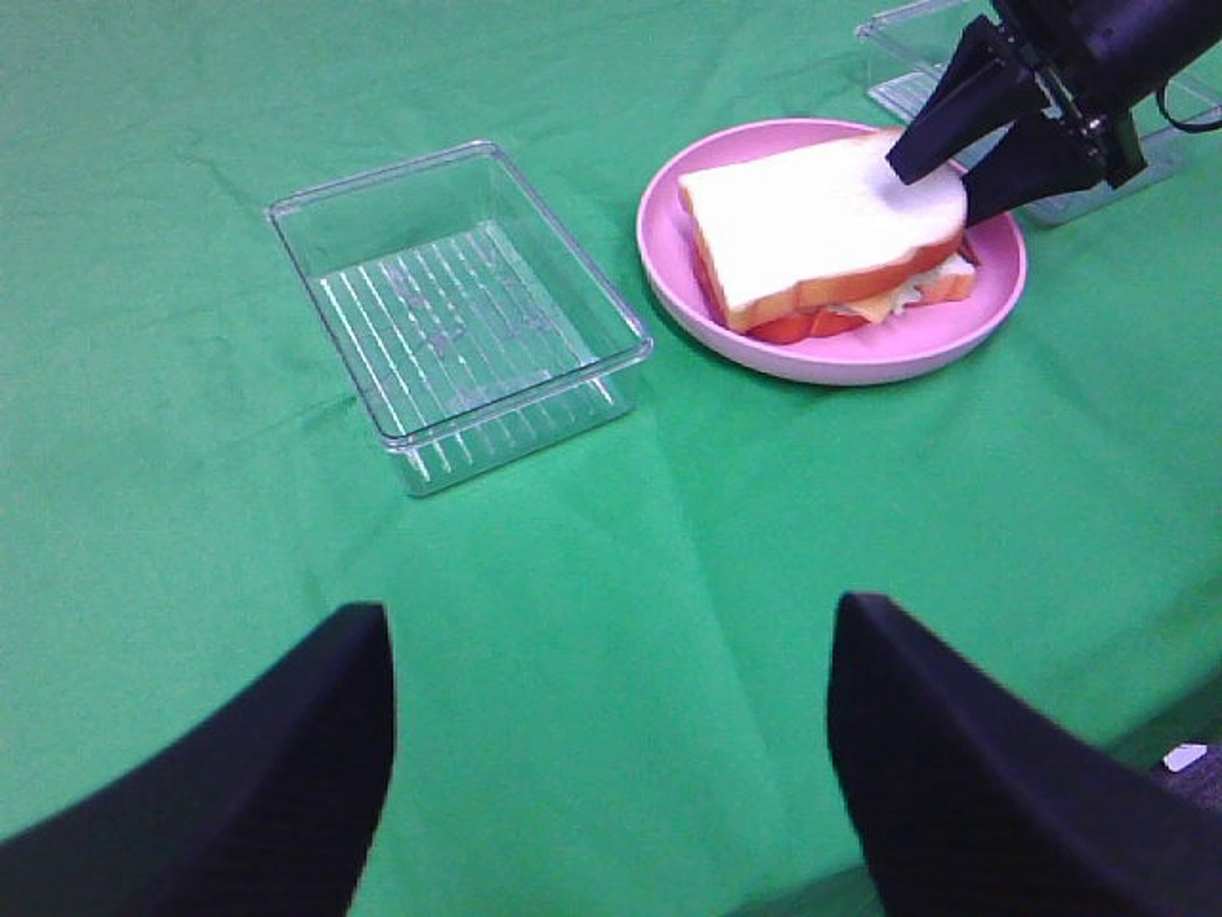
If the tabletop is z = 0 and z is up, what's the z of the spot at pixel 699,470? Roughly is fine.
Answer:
Approximately 0 mm.
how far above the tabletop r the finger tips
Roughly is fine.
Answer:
Approximately 247 mm.
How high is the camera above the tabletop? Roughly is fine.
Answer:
Approximately 359 mm.
